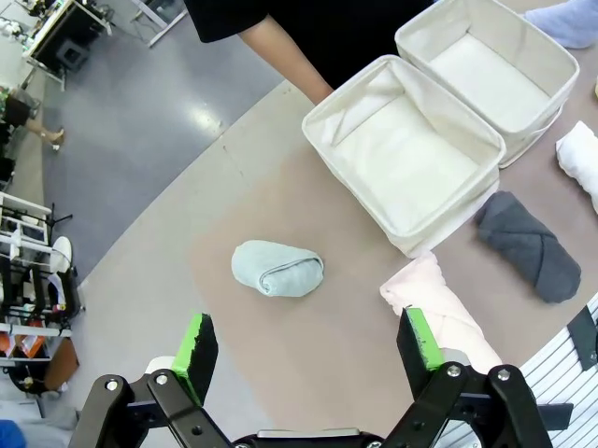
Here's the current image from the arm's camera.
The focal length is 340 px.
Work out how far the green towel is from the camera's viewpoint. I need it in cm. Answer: 52.9
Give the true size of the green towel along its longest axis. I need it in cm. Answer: 18.0
